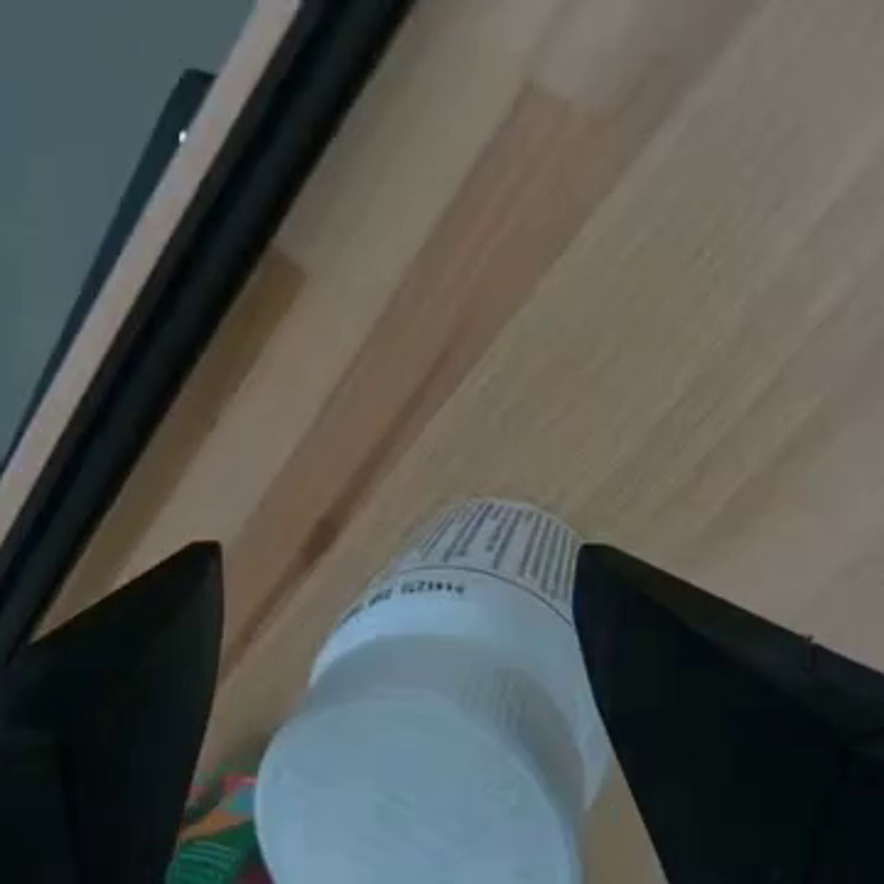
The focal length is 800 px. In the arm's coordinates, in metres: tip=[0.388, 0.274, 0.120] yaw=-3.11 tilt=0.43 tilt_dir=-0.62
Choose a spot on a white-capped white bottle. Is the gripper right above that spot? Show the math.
White-capped white bottle: pixel (438, 735)
Where the gripper would land: (452, 552)
Error right in the image ≈ 0.005 m
Error up in the image ≈ -0.016 m
Image right, in the arm's axes = (cos(yaw), sin(yaw)) = (cos(-3.11), sin(-3.11)) = (-1.000, -0.032)
Image up, in the arm's axes = (-sin(yaw), cos(yaw)) = (0.032, -1.000)
Move = error right × image right + error up × image up = 0.005 × (-1.000, -0.032) + (-0.016) × (0.032, -1.000) = (-0.006, 0.016) m
Target = tip + move = (0.388, 0.274) + (-0.006, 0.016) = (0.382, 0.290) m
Length of the move = √((-0.006)² + 0.016²) = 0.017 m
Lined up (within 0.02 m)? 0.017 < 0.02, so yes
